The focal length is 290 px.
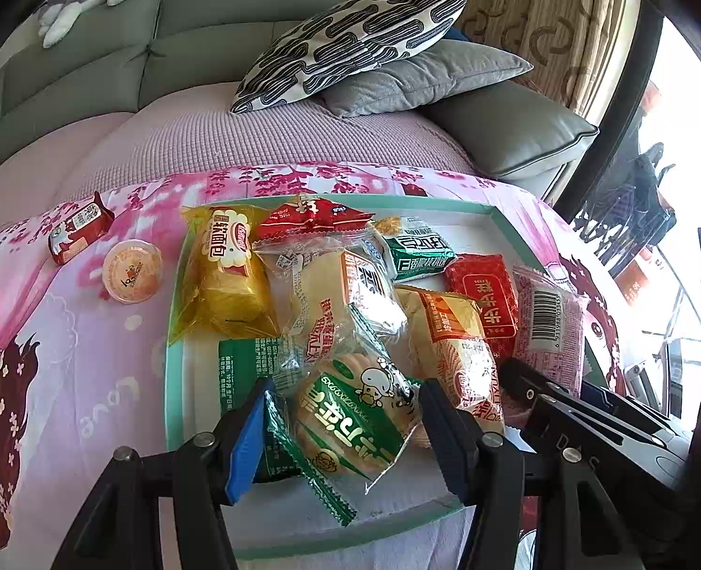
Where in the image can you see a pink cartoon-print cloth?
(63, 363)

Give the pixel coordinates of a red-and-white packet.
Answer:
(80,228)

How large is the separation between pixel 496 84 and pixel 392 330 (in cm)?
58.5

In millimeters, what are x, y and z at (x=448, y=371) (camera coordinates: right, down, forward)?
(48, 41, 131)

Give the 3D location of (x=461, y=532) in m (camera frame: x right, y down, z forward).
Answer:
(0.065, 0.138, 0.110)

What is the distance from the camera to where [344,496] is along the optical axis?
0.091 meters

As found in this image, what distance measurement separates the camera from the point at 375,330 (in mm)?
126

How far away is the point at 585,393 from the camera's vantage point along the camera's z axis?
127mm

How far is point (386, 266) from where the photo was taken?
0.164m

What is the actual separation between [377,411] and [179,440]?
0.319ft

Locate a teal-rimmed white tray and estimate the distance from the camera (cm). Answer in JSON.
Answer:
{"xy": [173, 363], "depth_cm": 12.7}

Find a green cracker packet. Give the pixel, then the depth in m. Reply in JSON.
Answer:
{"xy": [351, 410], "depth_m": 0.100}

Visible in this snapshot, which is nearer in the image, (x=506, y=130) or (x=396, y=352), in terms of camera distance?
(x=396, y=352)

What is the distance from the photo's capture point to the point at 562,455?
5.8 centimetres

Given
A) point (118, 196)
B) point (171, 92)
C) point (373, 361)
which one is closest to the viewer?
point (373, 361)

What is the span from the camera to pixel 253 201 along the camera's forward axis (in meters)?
0.216

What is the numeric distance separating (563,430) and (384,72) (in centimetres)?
52.2

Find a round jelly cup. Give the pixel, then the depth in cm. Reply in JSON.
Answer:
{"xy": [132, 271], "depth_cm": 16.4}

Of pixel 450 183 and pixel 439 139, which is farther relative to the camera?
pixel 439 139

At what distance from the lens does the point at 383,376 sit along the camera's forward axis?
0.109 meters

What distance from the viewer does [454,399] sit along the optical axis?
122 millimetres

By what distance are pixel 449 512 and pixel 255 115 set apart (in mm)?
507
